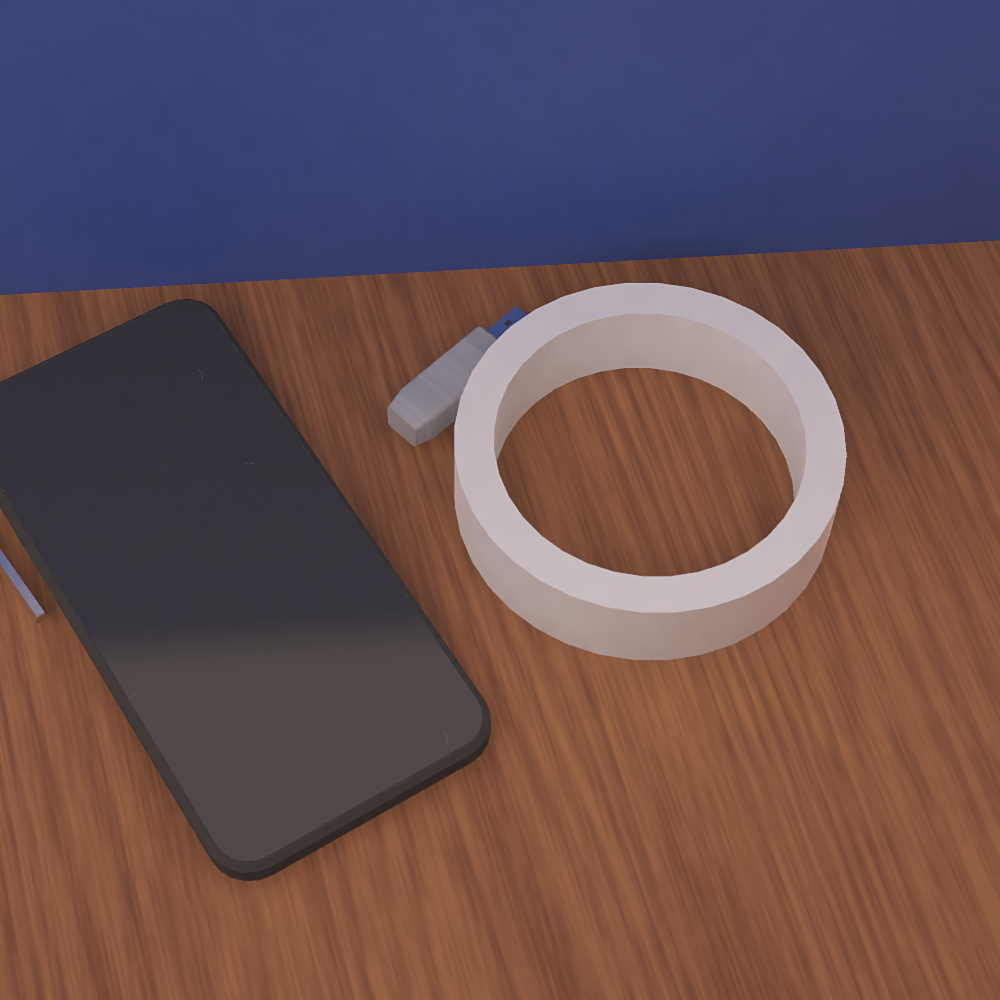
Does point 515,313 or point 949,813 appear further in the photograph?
point 515,313

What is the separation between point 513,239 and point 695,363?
59 mm

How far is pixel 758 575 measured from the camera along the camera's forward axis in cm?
53.4

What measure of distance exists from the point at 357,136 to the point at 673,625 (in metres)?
0.143

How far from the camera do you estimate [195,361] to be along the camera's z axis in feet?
1.912

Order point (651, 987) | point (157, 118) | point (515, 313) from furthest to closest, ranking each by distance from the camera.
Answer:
1. point (515, 313)
2. point (157, 118)
3. point (651, 987)

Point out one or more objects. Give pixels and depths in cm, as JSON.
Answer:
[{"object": "plug", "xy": [443, 385], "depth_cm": 57.7}]

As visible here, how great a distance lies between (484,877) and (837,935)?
0.081m

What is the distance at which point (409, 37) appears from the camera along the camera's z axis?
1.743 feet

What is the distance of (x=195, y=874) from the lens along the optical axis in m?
0.519

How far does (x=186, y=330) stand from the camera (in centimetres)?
58.8

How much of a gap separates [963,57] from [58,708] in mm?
268

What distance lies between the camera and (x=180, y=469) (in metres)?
0.566

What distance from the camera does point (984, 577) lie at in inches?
22.14

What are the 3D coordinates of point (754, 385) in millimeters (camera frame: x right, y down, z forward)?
(65, -29, 578)

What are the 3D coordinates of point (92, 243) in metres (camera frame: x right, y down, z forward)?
(-0.105, -0.066, 0.587)

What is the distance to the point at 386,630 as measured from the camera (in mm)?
543

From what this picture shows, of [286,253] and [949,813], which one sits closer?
[949,813]
